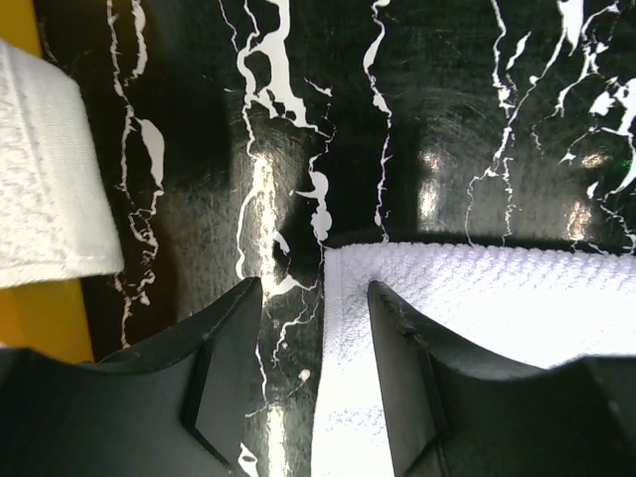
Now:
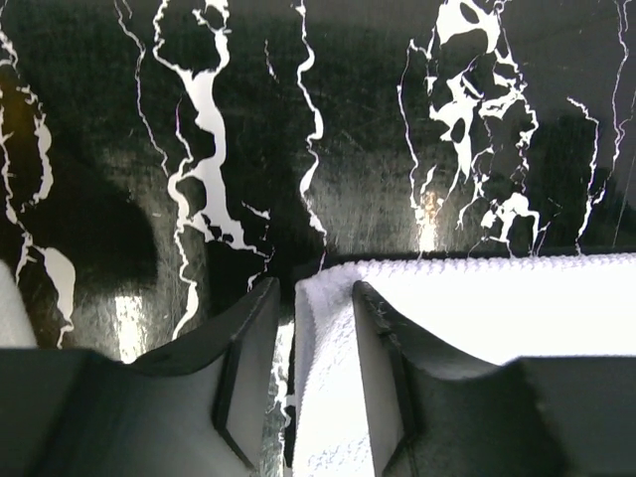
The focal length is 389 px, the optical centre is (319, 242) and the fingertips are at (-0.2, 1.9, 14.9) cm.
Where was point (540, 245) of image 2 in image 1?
out of view
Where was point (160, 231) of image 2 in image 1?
[231, 106]
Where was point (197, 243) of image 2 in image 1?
[262, 121]
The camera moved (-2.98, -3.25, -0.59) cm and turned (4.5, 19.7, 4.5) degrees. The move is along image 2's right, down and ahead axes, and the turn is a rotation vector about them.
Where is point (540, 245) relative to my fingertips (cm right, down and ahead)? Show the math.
Match in image 1: out of view, so can't triangulate
Depth by eye ≈ 18.0 cm
Right of the camera = (x - centre x) × depth / focal length = (540 - 319) × 18.0 / 389 = 10.2 cm
Down from the camera = (y - centre y) × depth / focal length = (245 - 242) × 18.0 / 389 = 0.1 cm
From the fingertips = (right, down, depth) - fingertips = (10.2, 0.1, 18.0) - (-0.2, 1.9, 14.9) = (10.4, -1.8, 3.1) cm
Is that point where the fingertips would close? no
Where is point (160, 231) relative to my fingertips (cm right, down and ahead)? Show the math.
Match in image 1: (231, 106)
Lens distortion: small
Corrected for the turn = (231, 106) rotated by (-4.5, -19.7, -4.5) degrees = (65, 135)
Parallax in y = 135 - 231 = -96 px
Pixels from centre = 135 - 242 = -107 px
Depth = (focal length × move down - pixels from centre × move ahead) / parallax = (389 × (-3.25) - (-107) × (-0.59)) / (-96) = (-1264.25 - 63.13) / (-96) = -1327.38 / (-96) = 13.8 cm
Right of the camera = (x - centre x) × depth / focal length = (160 - 319) × 13.8 / 389 = -5.6 cm
Down from the camera = (y - centre y) × depth / focal length = (231 - 242) × 13.8 / 389 = -0.4 cm
From the fingertips = (right, down, depth) - fingertips = (-5.6, -0.4, 13.8) - (-0.2, 1.9, 14.9) = (-5.4, -2.3, -1.1) cm
Is that point where the fingertips would close? no
